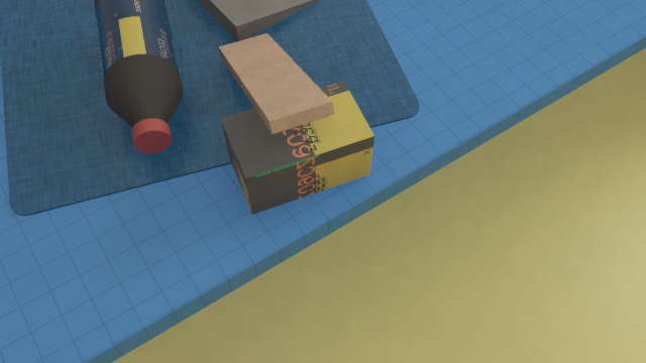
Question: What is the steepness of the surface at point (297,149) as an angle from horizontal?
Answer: around 0 deg

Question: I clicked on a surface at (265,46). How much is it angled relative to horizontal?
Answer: around 26 deg

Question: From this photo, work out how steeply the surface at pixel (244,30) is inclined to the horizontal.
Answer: around 90 deg

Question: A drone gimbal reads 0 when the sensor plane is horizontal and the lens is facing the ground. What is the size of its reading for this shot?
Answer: around 33 deg

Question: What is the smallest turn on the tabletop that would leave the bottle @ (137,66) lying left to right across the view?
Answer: around 75 deg

